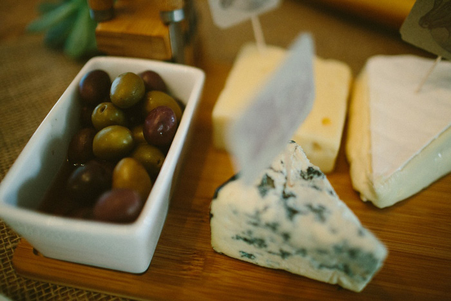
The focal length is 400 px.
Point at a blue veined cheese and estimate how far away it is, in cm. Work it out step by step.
Location: (295, 225)
Opposite edges: (216, 191), (383, 261)
Span in pixels = √((383 − 216)² + (261 − 191)²) = 181 px
True span ≈ 8.6 cm
Depth = focal length × true span ÷ span in pixels = 400 × 8.6 ÷ 181 = 19.0 cm
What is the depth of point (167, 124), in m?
0.213
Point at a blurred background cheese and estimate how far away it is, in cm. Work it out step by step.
Location: (399, 128)
Opposite edges: (383, 207), (412, 56)
Span in pixels = √((412 − 383)² + (207 − 56)²) = 154 px
True span ≈ 9.7 cm
Depth = focal length × true span ÷ span in pixels = 400 × 9.7 ÷ 154 = 25.2 cm
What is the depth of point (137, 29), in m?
0.261
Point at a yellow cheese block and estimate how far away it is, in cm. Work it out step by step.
Location: (316, 122)
Opposite edges: (225, 82), (344, 120)
Span in pixels = √((344 − 225)² + (120 − 82)²) = 125 px
True span ≈ 8.4 cm
Depth = focal length × true span ÷ span in pixels = 400 × 8.4 ÷ 125 = 26.9 cm
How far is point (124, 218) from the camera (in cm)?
17.8
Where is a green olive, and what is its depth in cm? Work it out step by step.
Location: (132, 176)
Opposite edges: (116, 164), (149, 191)
Span in pixels = √((149 − 116)² + (191 − 164)²) = 43 px
True span ≈ 2.0 cm
Depth = focal length × true span ÷ span in pixels = 400 × 2.0 ÷ 43 = 18.6 cm
